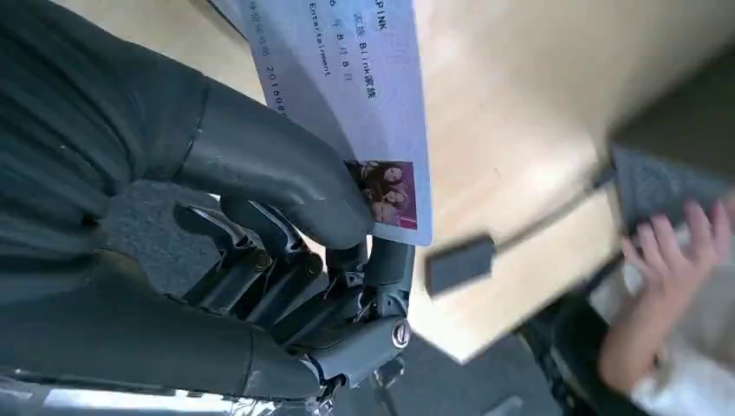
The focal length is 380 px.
Query: Estimate the camera's range to the spot at (439, 192). In cm, please.
Result: 36.6
Query: The spot at (138, 36) and the spot at (682, 131): which one is nearer to the camera?
Result: spot at (138, 36)
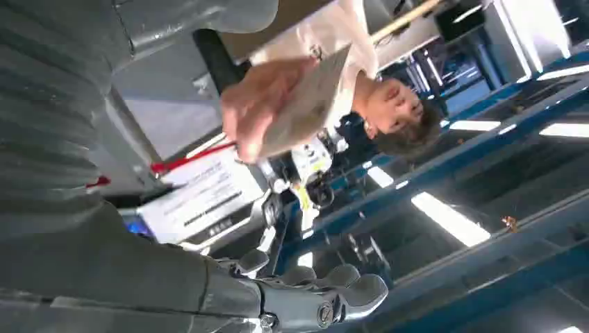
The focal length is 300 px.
Query: Estimate the camera's range to the spot at (280, 26). In cm, please.
Result: 28.9
